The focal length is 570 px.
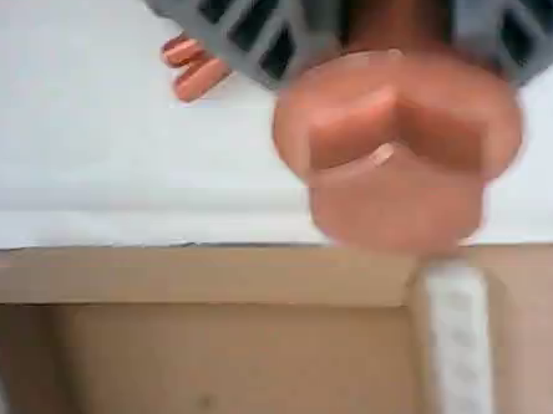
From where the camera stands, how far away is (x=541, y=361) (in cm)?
34.9

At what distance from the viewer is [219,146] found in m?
0.31

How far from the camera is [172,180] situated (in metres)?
0.31

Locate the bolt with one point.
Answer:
[392,141]

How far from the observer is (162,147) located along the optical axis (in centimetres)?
31.1
